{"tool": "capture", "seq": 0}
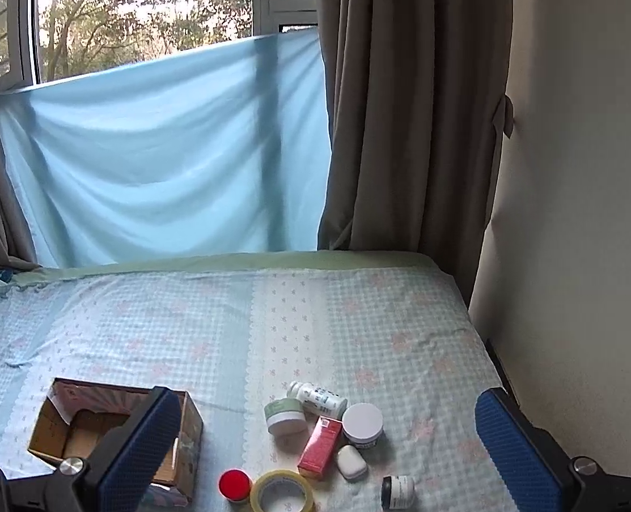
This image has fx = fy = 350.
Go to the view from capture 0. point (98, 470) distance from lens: 64 millimeters
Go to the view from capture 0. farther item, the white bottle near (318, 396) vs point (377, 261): point (377, 261)
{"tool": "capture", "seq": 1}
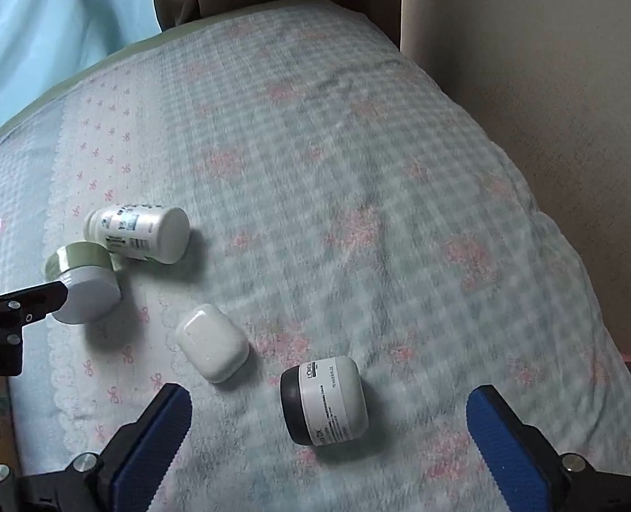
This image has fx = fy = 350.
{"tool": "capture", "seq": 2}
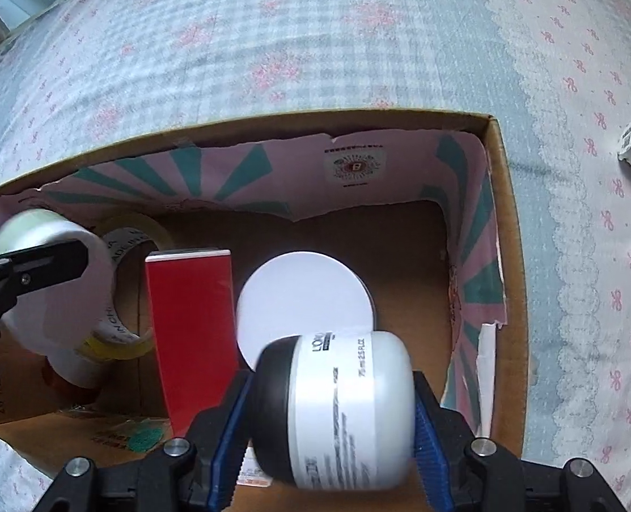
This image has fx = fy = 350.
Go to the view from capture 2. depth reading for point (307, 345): 104 millimeters
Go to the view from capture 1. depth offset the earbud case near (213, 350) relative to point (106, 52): -426 millimeters
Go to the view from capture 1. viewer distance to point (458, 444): 200 millimeters
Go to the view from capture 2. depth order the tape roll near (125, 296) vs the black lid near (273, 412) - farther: the tape roll
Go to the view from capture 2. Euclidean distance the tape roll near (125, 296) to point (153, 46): 252 millimeters
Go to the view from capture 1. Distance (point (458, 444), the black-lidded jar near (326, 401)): 106 millimeters
